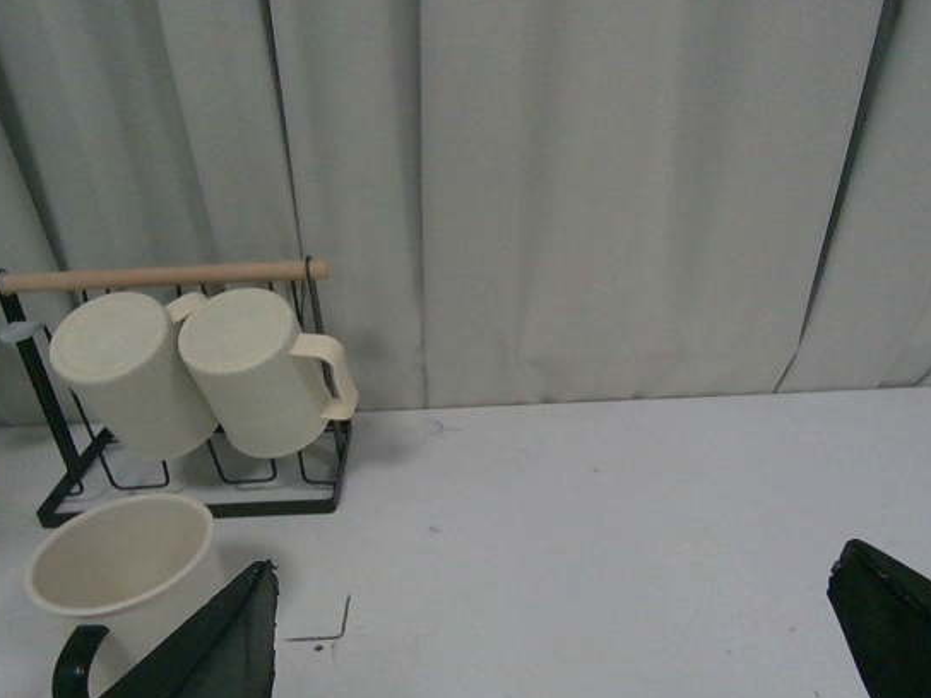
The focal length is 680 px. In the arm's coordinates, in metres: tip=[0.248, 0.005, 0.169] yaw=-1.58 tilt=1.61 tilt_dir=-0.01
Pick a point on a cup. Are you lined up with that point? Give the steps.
Cup: pixel (122, 567)
Where the gripper would land if lowered vertically: below the image
Error right in the image: about -0.226 m
Error up in the image: about 0.241 m
Image right, in the arm's axes = (cos(yaw), sin(yaw)) = (cos(-1.58), sin(-1.58)) = (-0.009, -1.000)
Image up, in the arm's axes = (-sin(yaw), cos(yaw)) = (1.000, -0.009)
Move = error right * image right + error up * image up = -0.226 * (-0.009, -1.000) + 0.241 * (1.000, -0.009) = (0.243, 0.224) m
Target = tip + move = (0.248, 0.005) + (0.243, 0.224) = (0.491, 0.229) m
Length of the move = sqrt(0.243^2 + 0.224^2) = 0.330 m
Lined up (within 0.02 m)? 0.330 >= 0.02, so no
